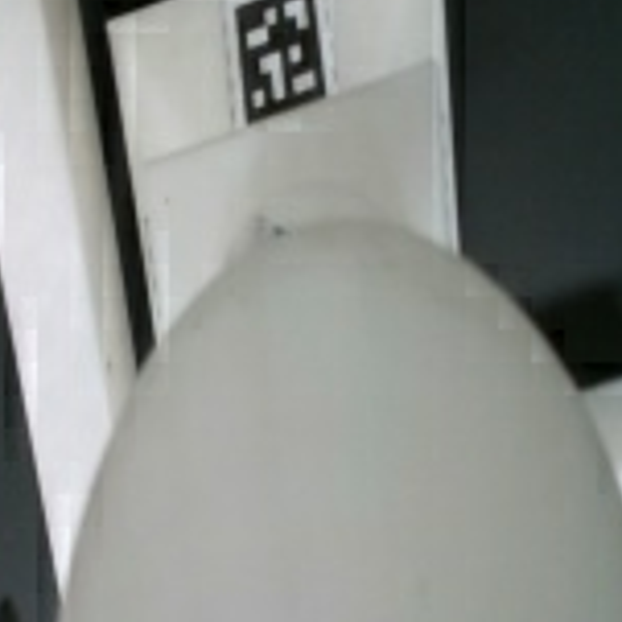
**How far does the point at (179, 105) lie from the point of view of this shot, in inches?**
Roughly 6.5 inches.

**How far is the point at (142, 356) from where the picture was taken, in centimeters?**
That's 19.0 centimeters.

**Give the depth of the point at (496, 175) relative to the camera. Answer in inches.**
It's about 7.5 inches away.

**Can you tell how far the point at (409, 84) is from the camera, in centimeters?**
Close to 12.3 centimeters.

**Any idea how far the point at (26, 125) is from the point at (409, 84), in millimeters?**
Estimated: 87 millimeters.

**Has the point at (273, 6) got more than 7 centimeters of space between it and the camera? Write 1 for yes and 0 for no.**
1

